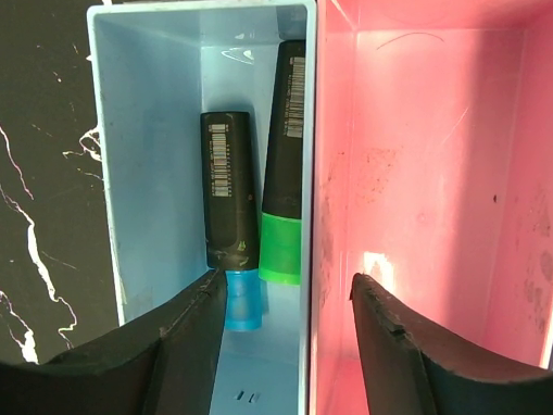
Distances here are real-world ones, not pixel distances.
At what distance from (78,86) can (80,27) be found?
1.11 inches

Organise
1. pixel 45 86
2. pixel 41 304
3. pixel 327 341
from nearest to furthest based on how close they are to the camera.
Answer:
pixel 327 341 → pixel 45 86 → pixel 41 304

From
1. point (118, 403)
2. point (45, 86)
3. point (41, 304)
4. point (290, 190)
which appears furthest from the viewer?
point (41, 304)

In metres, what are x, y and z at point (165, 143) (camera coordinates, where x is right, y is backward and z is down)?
(-0.046, -0.180, -0.026)

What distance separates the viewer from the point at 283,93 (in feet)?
0.597

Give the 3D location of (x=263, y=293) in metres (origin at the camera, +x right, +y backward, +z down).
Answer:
(-0.007, -0.218, 0.045)

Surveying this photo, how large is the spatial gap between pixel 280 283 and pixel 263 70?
0.320 feet

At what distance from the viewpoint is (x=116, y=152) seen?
0.152 m

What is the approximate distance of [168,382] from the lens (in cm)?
8.1

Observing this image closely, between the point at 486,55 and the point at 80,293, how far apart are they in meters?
0.246

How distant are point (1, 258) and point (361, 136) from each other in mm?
228

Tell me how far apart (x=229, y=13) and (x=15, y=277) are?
22.2 cm

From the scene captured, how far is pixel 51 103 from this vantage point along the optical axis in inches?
9.04

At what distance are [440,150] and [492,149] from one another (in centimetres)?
2.1

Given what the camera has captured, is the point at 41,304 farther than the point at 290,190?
Yes

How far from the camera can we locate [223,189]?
0.197 metres

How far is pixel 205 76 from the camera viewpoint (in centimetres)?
20.2

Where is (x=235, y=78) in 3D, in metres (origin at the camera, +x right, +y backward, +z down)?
(-0.019, -0.199, -0.059)

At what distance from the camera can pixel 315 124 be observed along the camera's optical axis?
126mm

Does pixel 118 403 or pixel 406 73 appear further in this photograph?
pixel 406 73

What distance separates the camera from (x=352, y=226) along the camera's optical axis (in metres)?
0.200

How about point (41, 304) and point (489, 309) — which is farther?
point (41, 304)

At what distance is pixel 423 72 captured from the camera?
0.580 ft
